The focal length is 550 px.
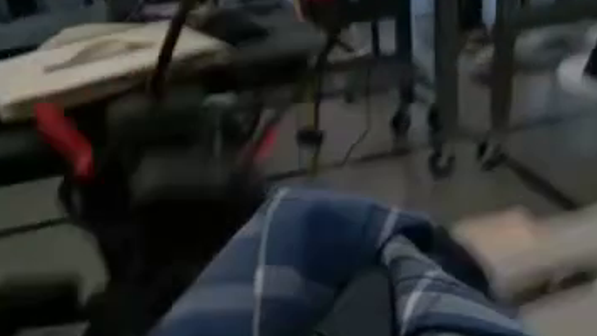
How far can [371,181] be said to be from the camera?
8.049 feet

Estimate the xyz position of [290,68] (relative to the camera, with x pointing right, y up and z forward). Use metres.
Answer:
(-0.009, 0.136, 0.762)

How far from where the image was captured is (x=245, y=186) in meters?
0.293

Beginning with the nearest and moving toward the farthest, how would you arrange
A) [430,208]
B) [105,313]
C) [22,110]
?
[105,313] → [22,110] → [430,208]

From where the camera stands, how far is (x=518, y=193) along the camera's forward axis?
2.172 metres

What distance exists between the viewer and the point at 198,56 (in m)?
0.703

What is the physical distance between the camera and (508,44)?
2.121 metres

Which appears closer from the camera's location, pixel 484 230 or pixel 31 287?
pixel 31 287

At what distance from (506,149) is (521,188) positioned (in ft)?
1.192

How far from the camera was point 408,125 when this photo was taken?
2.817 m

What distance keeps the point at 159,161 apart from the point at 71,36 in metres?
0.591

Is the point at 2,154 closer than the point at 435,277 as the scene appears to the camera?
No

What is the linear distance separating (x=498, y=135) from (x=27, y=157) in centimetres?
214.3

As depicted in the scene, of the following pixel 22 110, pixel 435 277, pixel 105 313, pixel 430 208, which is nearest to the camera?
pixel 435 277

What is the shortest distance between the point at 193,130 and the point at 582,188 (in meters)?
2.170

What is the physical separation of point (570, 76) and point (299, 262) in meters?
1.565

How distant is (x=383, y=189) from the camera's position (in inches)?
93.58

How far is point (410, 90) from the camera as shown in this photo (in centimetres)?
271.5

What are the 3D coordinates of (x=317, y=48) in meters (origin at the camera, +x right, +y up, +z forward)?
(0.029, 0.167, 0.774)

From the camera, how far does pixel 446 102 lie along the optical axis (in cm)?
239.4

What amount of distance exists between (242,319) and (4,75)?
2.379ft

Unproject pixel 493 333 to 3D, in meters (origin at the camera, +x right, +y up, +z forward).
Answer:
(0.026, -0.022, 0.071)

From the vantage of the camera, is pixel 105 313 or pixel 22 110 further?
pixel 22 110
